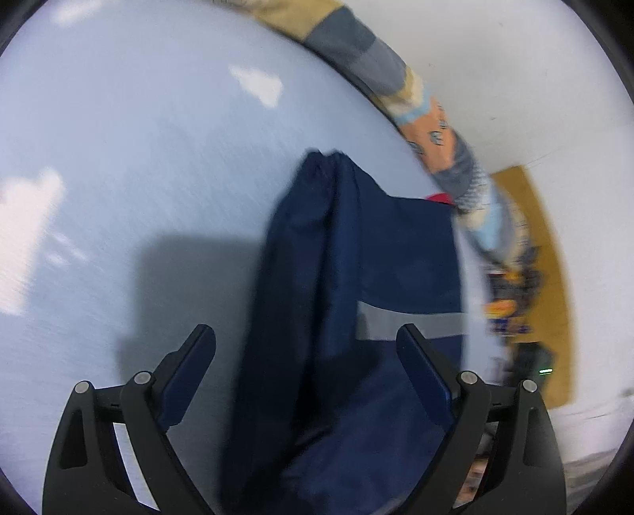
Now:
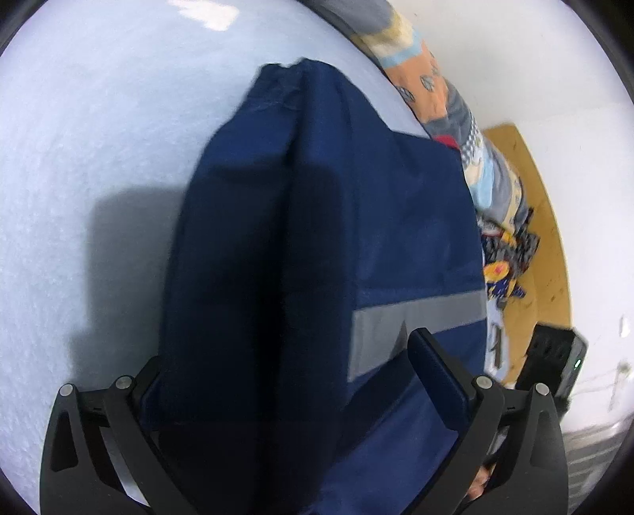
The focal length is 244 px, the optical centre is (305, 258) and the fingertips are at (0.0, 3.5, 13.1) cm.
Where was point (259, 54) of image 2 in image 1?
[301, 127]
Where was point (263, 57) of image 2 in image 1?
[305, 132]
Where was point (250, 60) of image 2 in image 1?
[295, 136]
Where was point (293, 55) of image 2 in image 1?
[326, 126]
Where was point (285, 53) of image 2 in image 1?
[320, 121]
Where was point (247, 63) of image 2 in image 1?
[293, 138]
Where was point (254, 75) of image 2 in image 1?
[301, 155]
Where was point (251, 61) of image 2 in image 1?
[296, 137]
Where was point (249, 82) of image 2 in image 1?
[297, 159]
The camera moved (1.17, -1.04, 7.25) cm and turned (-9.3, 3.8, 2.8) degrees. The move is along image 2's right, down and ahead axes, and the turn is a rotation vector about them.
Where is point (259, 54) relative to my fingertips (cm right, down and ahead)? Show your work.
Match in image 1: (301, 127)
Lens distortion: too large to triangulate
Estimated depth ≈ 15.1 cm
Right of the camera ≈ -3.9 cm
Down from the camera ≈ -17.4 cm
From the fingertips = (right, down, depth) - fingertips = (-3.9, -17.4, 15.1) - (0.0, 3.5, 13.1) = (-3.9, -20.9, 2.0) cm
Is that point where the fingertips would close? no
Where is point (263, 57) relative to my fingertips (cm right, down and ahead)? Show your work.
Match in image 1: (305, 132)
Lens distortion: too large to triangulate
Estimated depth ≈ 15.4 cm
Right of the camera ≈ -3.5 cm
Down from the camera ≈ -17.3 cm
From the fingertips = (right, down, depth) - fingertips = (-3.5, -17.3, 15.4) - (0.0, 3.5, 13.1) = (-3.5, -20.8, 2.3) cm
Is that point where the fingertips would close? no
